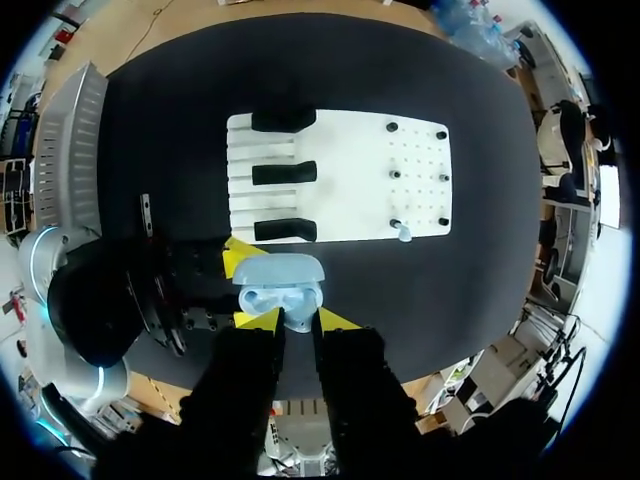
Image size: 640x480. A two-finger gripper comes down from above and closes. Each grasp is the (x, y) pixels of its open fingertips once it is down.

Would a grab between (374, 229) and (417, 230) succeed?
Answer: Yes

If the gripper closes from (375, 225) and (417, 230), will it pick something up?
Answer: Yes

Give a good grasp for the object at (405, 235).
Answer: [[383, 229], [409, 227]]

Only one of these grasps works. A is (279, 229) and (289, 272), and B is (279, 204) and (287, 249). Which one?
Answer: B

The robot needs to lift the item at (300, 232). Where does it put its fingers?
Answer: [[284, 208], [285, 246]]

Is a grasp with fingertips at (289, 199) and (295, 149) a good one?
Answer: Yes

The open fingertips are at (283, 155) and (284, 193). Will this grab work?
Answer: Yes

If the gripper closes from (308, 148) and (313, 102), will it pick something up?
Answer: Yes

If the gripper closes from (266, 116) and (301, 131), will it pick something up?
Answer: No

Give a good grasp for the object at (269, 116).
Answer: [[283, 142], [284, 106]]

